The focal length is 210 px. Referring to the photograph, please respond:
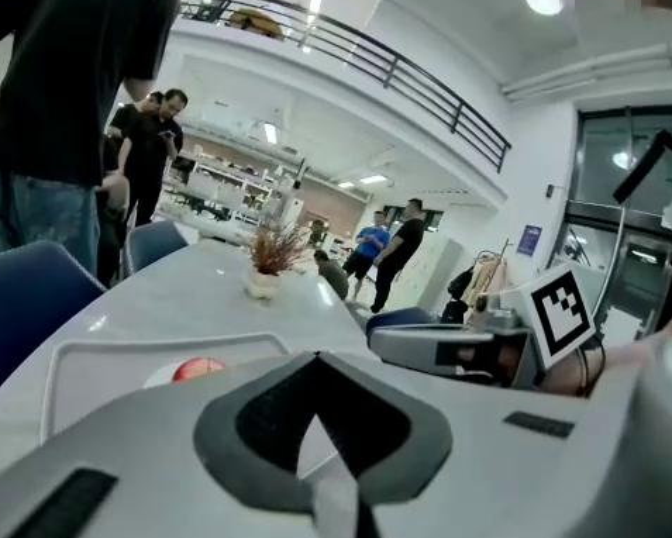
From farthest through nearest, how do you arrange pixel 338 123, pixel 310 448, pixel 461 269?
pixel 461 269
pixel 338 123
pixel 310 448

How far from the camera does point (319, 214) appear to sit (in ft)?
17.364

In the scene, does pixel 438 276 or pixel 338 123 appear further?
pixel 438 276

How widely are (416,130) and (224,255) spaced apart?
9.004 ft

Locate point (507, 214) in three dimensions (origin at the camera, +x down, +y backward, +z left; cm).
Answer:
(-80.6, -287.8, -274.7)

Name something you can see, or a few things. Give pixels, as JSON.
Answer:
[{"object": "apple", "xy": [196, 371]}, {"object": "tray", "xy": [92, 358]}, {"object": "black T-shirt", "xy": [76, 79]}]

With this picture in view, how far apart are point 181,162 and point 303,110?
3779mm

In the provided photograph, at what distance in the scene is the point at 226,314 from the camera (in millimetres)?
461

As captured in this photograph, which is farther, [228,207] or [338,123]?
[338,123]

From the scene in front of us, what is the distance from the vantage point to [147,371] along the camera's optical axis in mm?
222

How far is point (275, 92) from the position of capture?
7.870ft

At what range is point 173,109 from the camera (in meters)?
1.094

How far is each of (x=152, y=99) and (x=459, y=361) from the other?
8.288 ft

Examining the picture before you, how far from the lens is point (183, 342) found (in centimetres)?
29.2

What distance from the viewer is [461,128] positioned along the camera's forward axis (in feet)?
8.701

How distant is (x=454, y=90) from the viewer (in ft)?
8.035

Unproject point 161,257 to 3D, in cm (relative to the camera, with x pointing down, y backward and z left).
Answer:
(-3.0, -54.1, 54.4)

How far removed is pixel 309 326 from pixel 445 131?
10.207 feet
